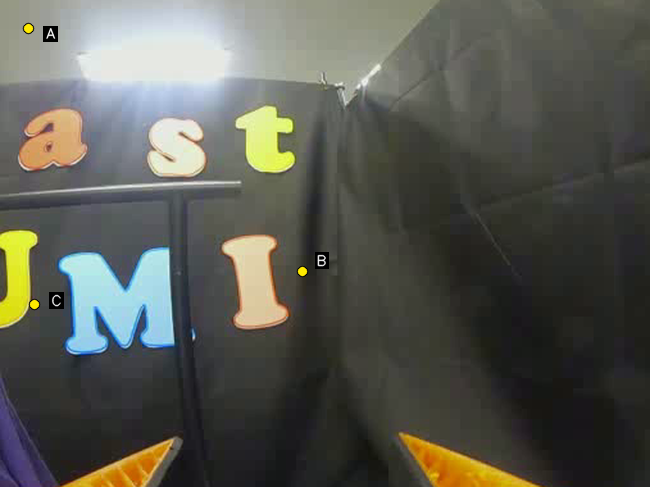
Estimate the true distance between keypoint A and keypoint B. Looks like 3.22 m.
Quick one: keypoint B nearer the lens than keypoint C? No.
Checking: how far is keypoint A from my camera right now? Its depth is about 2.22 m.
